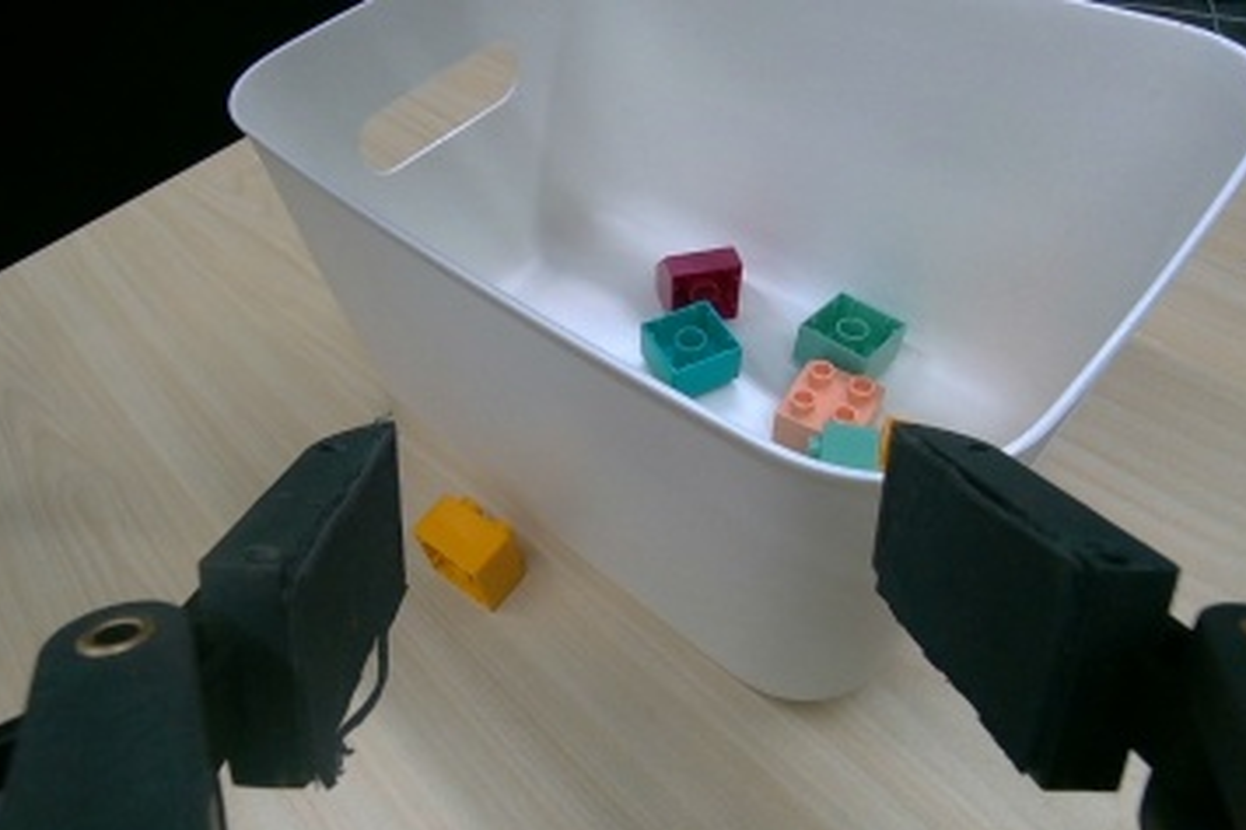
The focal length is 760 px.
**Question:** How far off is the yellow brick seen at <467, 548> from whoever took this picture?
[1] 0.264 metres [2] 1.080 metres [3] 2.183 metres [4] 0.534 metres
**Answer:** 1

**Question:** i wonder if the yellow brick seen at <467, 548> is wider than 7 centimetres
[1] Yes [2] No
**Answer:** 2

